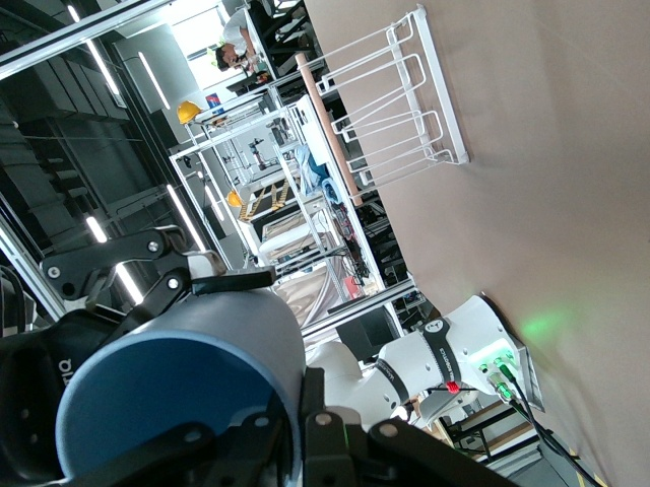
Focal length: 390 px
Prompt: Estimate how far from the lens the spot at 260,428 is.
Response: About 0.113 m.

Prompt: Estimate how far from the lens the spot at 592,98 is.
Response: About 0.338 m.

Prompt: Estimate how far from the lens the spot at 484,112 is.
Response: About 0.513 m.

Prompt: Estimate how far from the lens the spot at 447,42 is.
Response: About 0.527 m.

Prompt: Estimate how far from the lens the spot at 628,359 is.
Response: About 0.446 m.

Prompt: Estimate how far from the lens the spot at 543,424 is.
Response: About 0.813 m.

